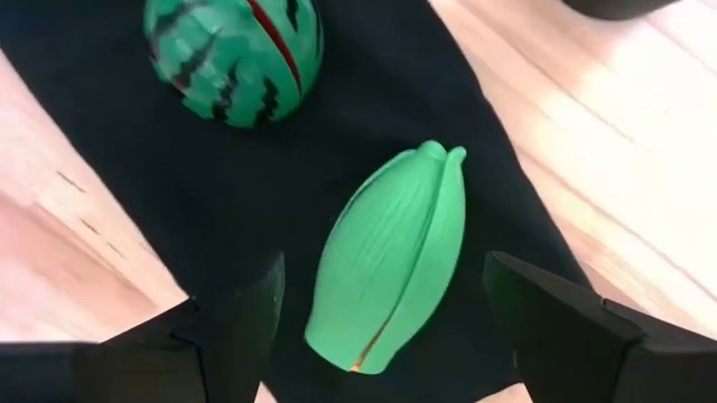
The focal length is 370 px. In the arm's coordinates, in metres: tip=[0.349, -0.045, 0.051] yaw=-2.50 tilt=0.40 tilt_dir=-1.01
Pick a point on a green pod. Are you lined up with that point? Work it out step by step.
Green pod: pixel (392, 250)
Going straight down, the gripper lands at: (384, 259)
Offset right in the picture ≈ 0.002 m
Offset up in the picture ≈ 0.003 m
Picture right, in the arm's axes = (cos(yaw), sin(yaw)) = (cos(-2.50), sin(-2.50)) = (-0.801, -0.598)
Picture up, in the arm's axes = (-sin(yaw), cos(yaw)) = (0.598, -0.801)
Move = offset right · picture right + offset up · picture up = 0.002 · (-0.801, -0.598) + 0.003 · (0.598, -0.801) = (0.000, -0.004) m
New position = tip + move = (0.349, -0.045) + (0.000, -0.004) = (0.349, -0.049) m
Length of the move = √(0.000² + (-0.004)²) = 0.004 m
Lined up (within 0.02 m)? 0.004 < 0.02, so yes
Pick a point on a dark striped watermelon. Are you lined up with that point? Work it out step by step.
Dark striped watermelon: pixel (238, 48)
Going straight down, the gripper lands at: (384, 259)
Offset right in the picture ≈ -0.051 m
Offset up in the picture ≈ 0.073 m
Picture right, in the arm's axes = (cos(yaw), sin(yaw)) = (cos(-2.50), sin(-2.50)) = (-0.801, -0.598)
Picture up, in the arm's axes = (-sin(yaw), cos(yaw)) = (0.598, -0.801)
Move = offset right · picture right + offset up · picture up = -0.051 · (-0.801, -0.598) + 0.073 · (0.598, -0.801) = (0.085, -0.028) m
New position = tip + move = (0.349, -0.045) + (0.085, -0.028) = (0.434, -0.073) m
Length of the move = √(0.085² + (-0.028)²) = 0.089 m
Lined up (within 0.02 m)? 0.089 ≥ 0.02, so no
